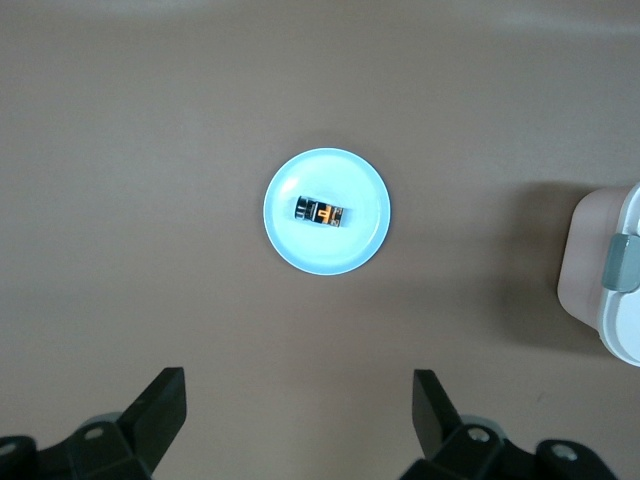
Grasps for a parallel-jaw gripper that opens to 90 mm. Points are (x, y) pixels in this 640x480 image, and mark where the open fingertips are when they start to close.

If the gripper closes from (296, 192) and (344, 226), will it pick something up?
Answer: Yes

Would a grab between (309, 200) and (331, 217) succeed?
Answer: No

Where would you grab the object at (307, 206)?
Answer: [[314, 228], [323, 195]]

